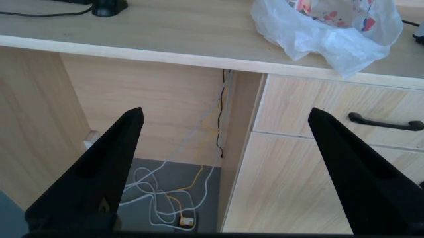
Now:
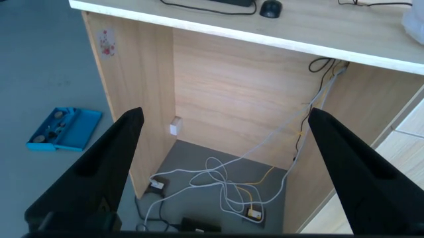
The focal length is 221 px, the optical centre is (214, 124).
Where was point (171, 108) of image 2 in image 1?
[80, 123]
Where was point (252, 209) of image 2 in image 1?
[183, 217]
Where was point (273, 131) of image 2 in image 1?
[196, 132]
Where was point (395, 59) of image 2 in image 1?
[216, 56]
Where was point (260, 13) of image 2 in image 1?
[92, 11]
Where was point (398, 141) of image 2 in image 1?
[261, 140]
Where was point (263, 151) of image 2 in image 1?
[192, 153]
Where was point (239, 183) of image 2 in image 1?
[170, 191]
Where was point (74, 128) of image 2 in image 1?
out of view
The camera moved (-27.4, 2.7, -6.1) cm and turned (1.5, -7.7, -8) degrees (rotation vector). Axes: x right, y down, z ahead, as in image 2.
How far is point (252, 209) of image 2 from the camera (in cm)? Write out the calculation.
In image 1: (183, 217)
Lens distortion: small
Without the rotation = (183, 217) rotated by (-1.5, 7.7, 8) degrees = (200, 219)
Shift in x = 200 - 252 = -52 px
Pixels from centre = 200 - 214 = -14 px
Depth = (focal length × move right - pixels from centre × move ahead) / shift = (221 × (-27.4) - (-14) × (-6.1)) / (-52) = (-6055.4 - 85.4) / (-52) = -6140.8 / (-52) = 118.1 cm
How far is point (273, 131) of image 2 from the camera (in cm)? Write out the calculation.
In image 1: (196, 132)
Lens distortion: small
Without the rotation = (196, 132) rotated by (-1.5, 7.7, 8) degrees = (224, 137)
Shift in x = 224 - 273 = -49 px
Pixels from centre = 224 - 214 = 10 px
Depth = (focal length × move right - pixels from centre × move ahead) / shift = (221 × (-27.4) - 10 × (-6.1)) / (-49) = (-6055.4 - (-61)) / (-49) = -5994.4 / (-49) = 122.3 cm
